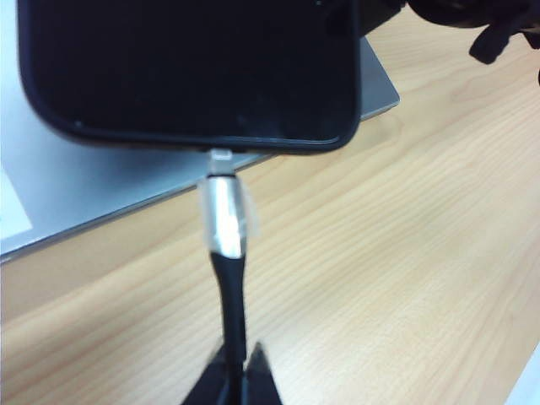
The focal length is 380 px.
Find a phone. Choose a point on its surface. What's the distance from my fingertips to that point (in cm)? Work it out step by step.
Where the fingertips would meet: pixel (239, 357), depth ≈ 9.5 cm
Phone: pixel (190, 72), depth ≈ 8.5 cm
Ahead = object depth - fingertip depth = 8.5 - 9.5 = -1.0 cm
Right of the fingertips ≈ -1.0 cm
Down from the fingertips ≈ -6.7 cm
Distance = sqrt(ahead^2 + right^2 + down^2) = sqrt((-1.0)^2 + (-1.0)^2 + (-6.7)^2) = 6.8 cm
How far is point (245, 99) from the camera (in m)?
0.091
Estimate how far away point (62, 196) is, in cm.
13.4
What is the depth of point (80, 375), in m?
0.135
